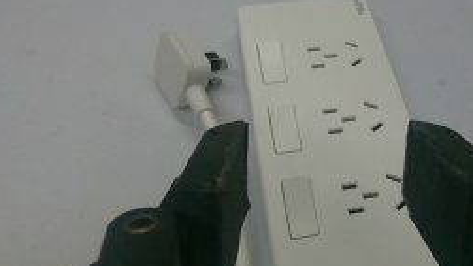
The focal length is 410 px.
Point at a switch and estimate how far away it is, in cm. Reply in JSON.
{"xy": [296, 187], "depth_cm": 20.2}
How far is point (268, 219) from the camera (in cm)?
19.5
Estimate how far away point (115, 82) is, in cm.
26.0
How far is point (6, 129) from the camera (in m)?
0.239
